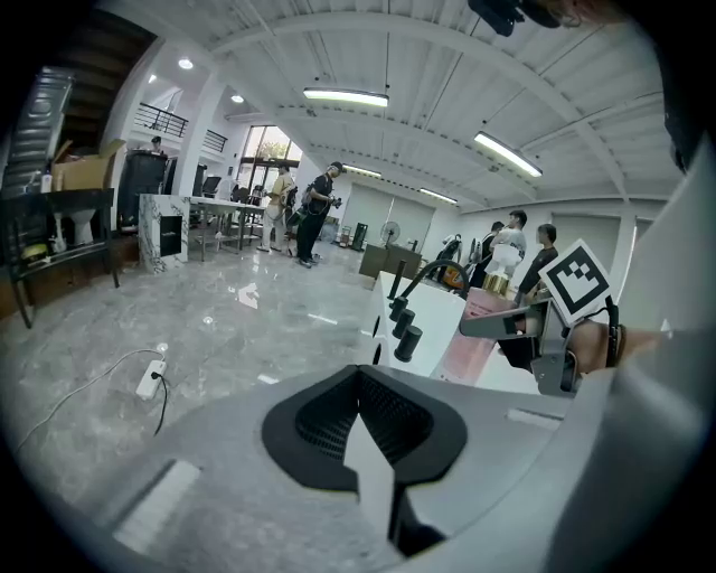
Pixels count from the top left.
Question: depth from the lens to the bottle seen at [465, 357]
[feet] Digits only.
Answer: 0.6

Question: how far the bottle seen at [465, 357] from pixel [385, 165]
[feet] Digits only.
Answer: 17.0

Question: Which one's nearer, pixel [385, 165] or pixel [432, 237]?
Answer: pixel [385, 165]

